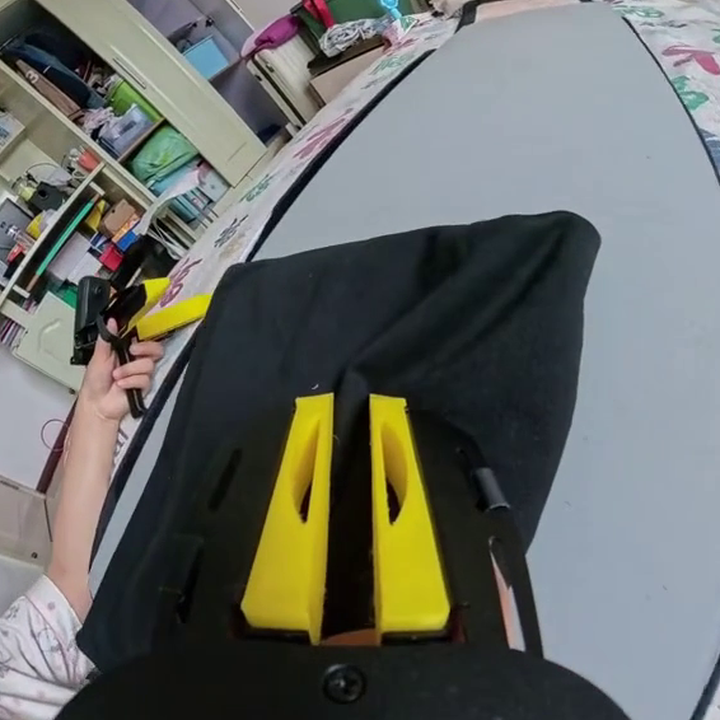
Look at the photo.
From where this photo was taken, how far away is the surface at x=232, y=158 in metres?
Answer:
It's 3.12 m away.
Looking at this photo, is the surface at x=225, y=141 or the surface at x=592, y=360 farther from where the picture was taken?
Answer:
It would be the surface at x=225, y=141.
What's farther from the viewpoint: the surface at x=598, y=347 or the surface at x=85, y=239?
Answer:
The surface at x=85, y=239 is farther.
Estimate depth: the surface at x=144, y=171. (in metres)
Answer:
Somewhere near 2.66 m.
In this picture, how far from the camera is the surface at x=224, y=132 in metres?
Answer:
That's 2.99 m.
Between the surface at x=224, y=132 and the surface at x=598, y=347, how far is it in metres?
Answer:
Roughly 3.84 m in a straight line.
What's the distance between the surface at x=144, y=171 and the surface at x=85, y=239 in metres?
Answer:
Straight line: 0.81 m.
